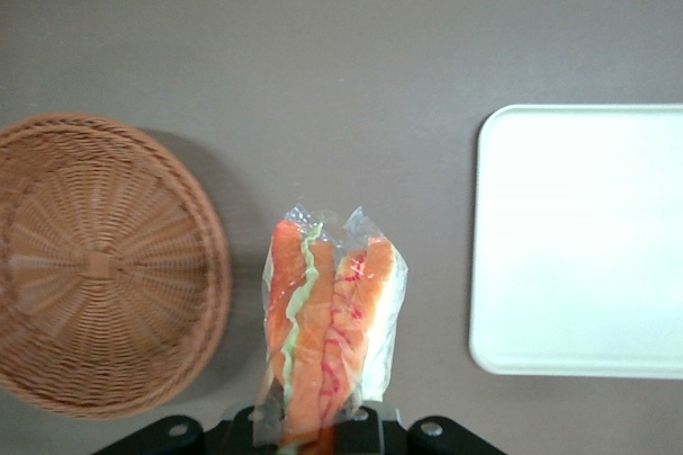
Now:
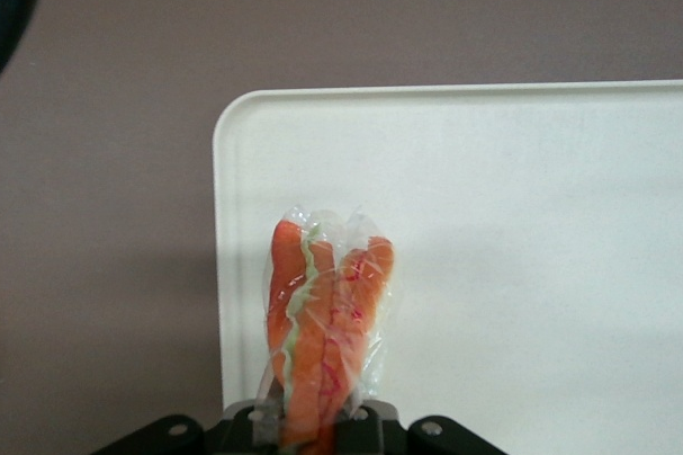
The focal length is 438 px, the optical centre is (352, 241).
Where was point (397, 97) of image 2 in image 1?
[603, 109]
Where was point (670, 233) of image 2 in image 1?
out of view
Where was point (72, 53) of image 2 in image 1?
[371, 70]
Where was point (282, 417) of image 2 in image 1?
on the gripper
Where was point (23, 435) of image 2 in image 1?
hidden
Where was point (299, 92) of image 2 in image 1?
[540, 105]
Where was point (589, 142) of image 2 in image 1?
out of view
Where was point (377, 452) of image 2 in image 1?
on the gripper
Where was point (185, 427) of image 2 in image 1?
on the gripper
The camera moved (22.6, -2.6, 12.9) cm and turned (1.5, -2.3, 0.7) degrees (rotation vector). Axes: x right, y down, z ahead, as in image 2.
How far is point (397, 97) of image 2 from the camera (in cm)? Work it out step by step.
Same point in image 1: (603, 109)
Lens distortion: small
Corrected for the turn = (603, 109) rotated by (-1.5, 2.3, -0.7) degrees = (623, 115)
Parallax in x = 623 - 397 = 226 px
Pixels from centre = 623 - 352 = 271 px
Depth = (focal length × move right - pixels from centre × move ahead) / parallax = (438 × 22.6 - 271 × 12.9) / 226 = (9898.8 - 3495.9) / 226 = 6402.9 / 226 = 28.3 cm
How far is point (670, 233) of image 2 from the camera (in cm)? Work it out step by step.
Same point in image 1: out of view, so can't triangulate
Depth by eye ≈ 27.3 cm
